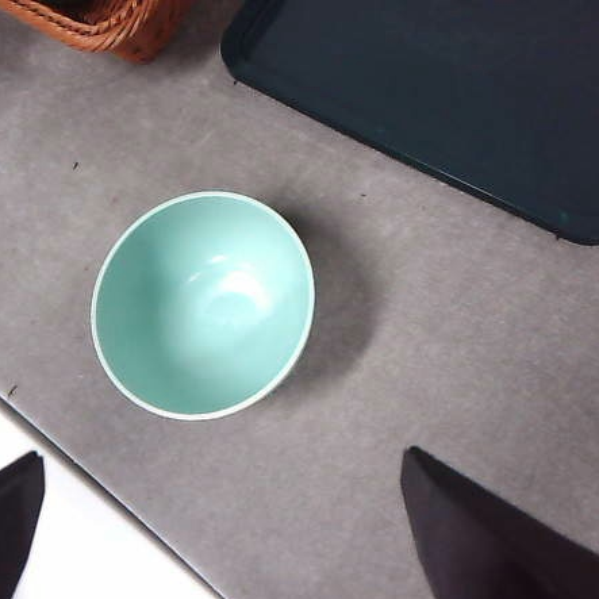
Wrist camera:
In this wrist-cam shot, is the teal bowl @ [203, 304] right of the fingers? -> no
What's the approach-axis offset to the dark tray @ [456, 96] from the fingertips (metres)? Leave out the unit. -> 0.266
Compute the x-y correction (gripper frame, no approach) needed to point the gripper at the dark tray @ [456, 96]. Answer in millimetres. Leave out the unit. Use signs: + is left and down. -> (-132, -66)
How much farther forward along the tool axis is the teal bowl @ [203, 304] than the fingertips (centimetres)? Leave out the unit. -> 24.2
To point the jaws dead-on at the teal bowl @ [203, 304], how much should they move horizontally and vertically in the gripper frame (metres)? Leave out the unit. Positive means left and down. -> (0.012, 0.051)
